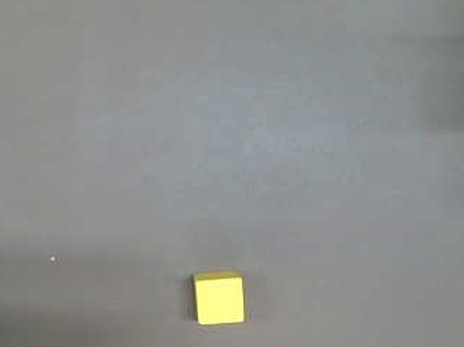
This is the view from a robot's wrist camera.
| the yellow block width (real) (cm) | 4.9 |
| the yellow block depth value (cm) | 59.5 |
